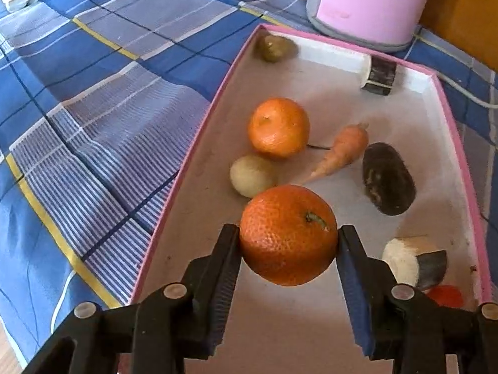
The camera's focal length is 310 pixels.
Question: When a scanner sweeps this picture from top to bottom, does it reach the small red tomato located at <446, 296> later than the carrot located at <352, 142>?
Answer: yes

Question: Would the left arm have the shorter reach to the kiwi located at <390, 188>, if arms stood at the photo's left and right edges?
Answer: no

Question: To pass between the carrot and the small red tomato located at <446, 296> without going around either, which side of the small red tomato located at <446, 296> should the fingers skim past, right or left?
Answer: left

Question: Which fits the blank to make this true, closer to or farther from: 'the small red tomato located at <446, 296> is ___ the camera than the carrot'?
Answer: closer to

Question: After a 90-degree counterclockwise rotation of the image, is the carrot positioned above or below the small red tomato located at <446, 296>?
Answer: below

Question: Someone sharing the camera's viewpoint is told to glance toward the kiwi. With 12 o'clock straight ahead, should they glance nearer 3 o'clock or 9 o'clock?
Answer: 3 o'clock

